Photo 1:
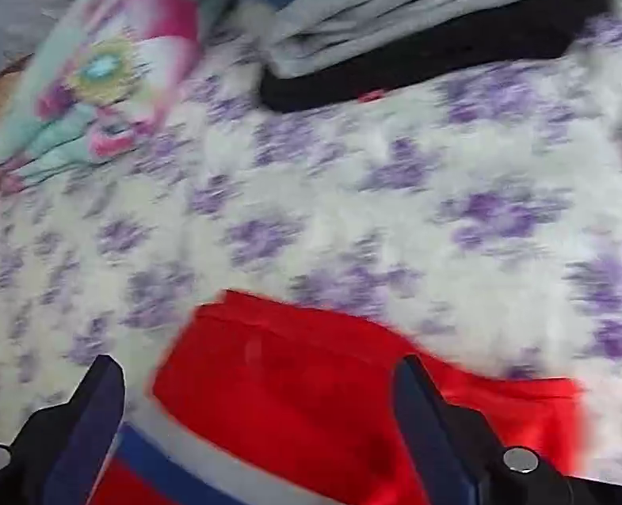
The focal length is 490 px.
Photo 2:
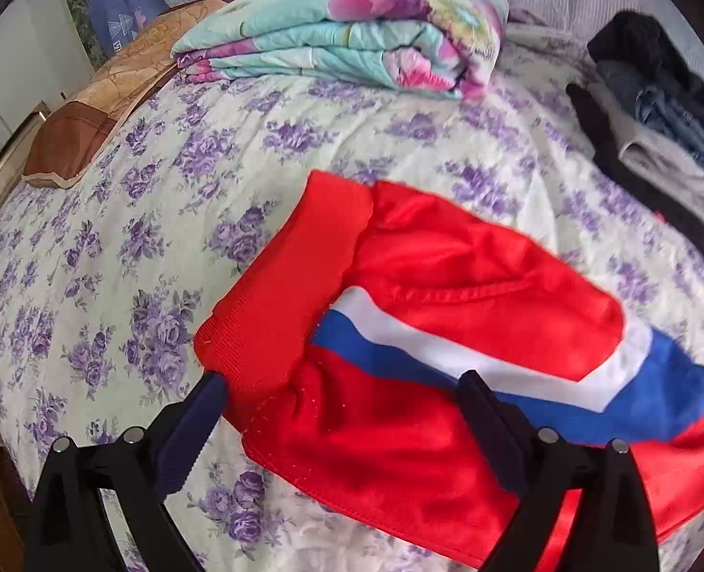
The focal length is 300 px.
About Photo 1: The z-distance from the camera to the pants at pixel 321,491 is 7 inches.
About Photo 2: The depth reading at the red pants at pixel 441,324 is 5 inches.
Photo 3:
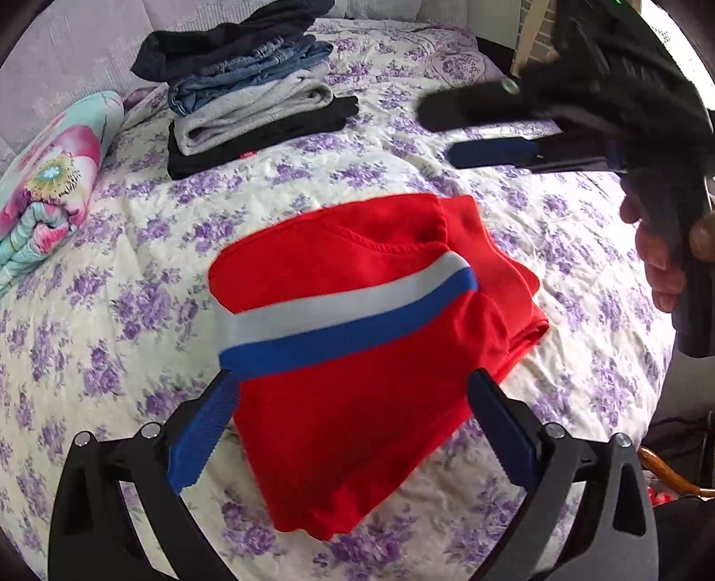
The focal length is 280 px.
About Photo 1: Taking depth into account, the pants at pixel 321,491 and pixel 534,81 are 10 inches apart.
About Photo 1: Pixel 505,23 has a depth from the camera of 11 inches.
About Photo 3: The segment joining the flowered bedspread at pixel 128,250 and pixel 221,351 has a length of 8 inches.
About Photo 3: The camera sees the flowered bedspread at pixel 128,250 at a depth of 9 inches.
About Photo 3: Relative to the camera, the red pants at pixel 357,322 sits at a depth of 6 inches.
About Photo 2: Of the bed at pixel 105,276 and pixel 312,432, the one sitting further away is the bed at pixel 105,276.
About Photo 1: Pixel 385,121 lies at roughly 13 inches from the camera.
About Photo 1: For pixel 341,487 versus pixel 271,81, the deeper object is pixel 271,81.
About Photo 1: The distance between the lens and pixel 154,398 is 10 inches.
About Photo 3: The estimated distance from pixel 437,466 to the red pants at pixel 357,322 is 4 inches.
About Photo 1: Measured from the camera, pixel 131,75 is 18 inches away.
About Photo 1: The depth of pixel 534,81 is 11 inches.
